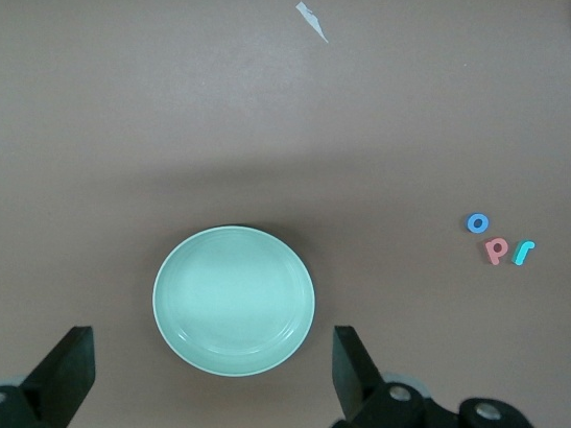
- the green plate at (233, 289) forward separation from the fingertips along the tool axis: 34cm
